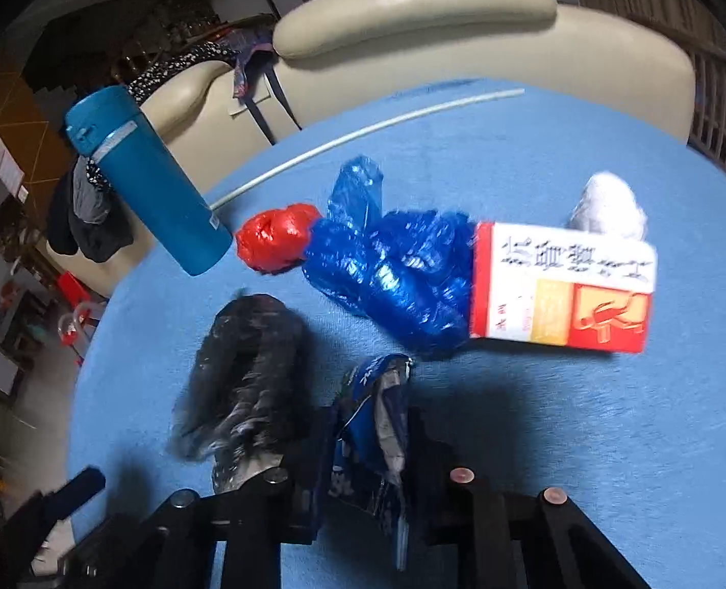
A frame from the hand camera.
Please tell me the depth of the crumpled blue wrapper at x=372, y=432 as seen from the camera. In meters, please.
From the lens, the crumpled blue wrapper at x=372, y=432 is about 0.099 metres away.

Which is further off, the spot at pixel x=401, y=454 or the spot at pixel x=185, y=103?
Of the spot at pixel x=401, y=454 and the spot at pixel x=185, y=103, the more remote from the camera is the spot at pixel x=185, y=103.

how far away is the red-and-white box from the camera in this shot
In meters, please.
From where the picture was taken, the red-and-white box is about 0.104 metres away.

